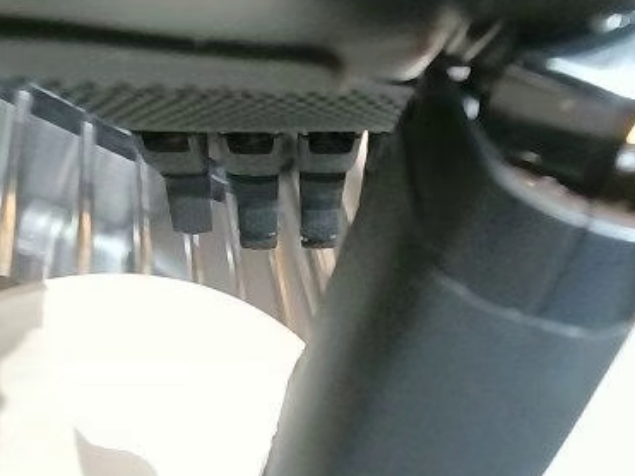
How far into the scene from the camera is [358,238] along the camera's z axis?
0.062 meters

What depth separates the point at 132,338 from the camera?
17.6cm

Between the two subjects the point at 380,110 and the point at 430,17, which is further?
the point at 380,110

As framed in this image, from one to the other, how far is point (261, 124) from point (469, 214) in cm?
4.8

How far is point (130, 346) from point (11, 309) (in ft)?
0.124

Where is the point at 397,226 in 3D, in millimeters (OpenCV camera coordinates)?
(9, -1, 57)

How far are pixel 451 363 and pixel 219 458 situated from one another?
146mm

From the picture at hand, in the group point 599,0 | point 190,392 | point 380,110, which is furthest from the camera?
point 190,392

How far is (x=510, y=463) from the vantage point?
0.192ft

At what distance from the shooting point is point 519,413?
0.185ft

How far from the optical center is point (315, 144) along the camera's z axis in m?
0.130

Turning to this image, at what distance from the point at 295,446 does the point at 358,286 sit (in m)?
0.023

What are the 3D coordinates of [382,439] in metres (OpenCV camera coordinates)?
(0.008, 0.024, 0.059)

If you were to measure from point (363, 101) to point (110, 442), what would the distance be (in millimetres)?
140

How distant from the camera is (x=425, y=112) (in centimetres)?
5.8

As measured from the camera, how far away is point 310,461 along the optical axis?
0.063 meters

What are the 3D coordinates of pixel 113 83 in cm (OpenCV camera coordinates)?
(-2.5, -1.8, 6.5)

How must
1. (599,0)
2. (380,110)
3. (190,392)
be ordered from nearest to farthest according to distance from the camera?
(599,0)
(380,110)
(190,392)

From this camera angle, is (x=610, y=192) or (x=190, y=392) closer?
(x=610, y=192)

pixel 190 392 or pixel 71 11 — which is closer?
pixel 71 11

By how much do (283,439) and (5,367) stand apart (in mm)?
123

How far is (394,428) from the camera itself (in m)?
0.058

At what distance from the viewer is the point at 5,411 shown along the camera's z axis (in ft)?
0.486
